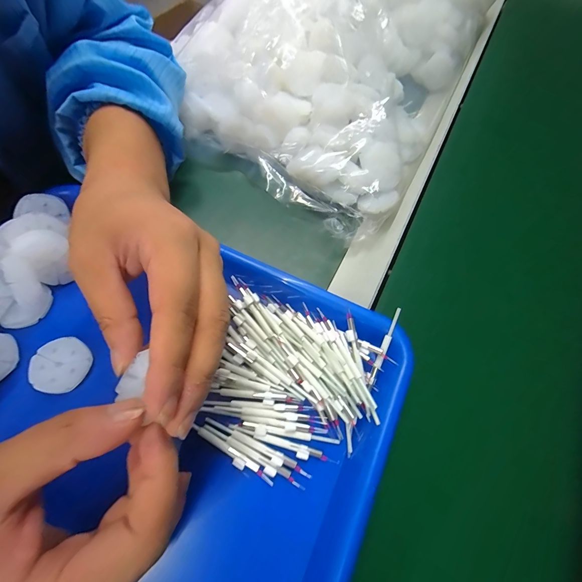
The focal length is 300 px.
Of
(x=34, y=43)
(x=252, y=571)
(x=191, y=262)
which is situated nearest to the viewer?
(x=191, y=262)

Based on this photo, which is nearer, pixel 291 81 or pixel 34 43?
pixel 34 43

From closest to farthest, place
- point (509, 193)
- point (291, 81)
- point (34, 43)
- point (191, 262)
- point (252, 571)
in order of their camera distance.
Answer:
point (191, 262) → point (252, 571) → point (34, 43) → point (291, 81) → point (509, 193)

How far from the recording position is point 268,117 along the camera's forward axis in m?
0.29

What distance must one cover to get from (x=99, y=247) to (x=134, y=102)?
14.2 cm

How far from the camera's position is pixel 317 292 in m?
0.23

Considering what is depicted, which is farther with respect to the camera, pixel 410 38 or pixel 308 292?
pixel 410 38

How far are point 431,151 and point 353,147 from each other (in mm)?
101

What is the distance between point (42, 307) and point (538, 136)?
1458 millimetres

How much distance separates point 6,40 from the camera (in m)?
0.20

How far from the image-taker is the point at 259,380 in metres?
0.22

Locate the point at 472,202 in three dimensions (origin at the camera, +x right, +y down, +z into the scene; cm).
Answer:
(76.2, -36.9, 125.8)

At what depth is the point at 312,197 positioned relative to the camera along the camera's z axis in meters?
0.29

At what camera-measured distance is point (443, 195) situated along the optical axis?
145.1 cm

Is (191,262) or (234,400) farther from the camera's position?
(234,400)

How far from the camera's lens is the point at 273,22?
0.970 feet

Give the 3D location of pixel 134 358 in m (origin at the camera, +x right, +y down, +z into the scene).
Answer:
(-0.085, 0.037, 0.163)

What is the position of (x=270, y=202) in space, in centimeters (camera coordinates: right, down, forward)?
(-2.1, -8.8, 29.8)

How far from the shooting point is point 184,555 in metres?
0.20

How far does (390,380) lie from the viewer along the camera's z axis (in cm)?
21.5

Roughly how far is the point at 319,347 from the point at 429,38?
1.286 feet

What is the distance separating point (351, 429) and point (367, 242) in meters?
0.16

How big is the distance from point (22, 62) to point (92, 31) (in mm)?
61
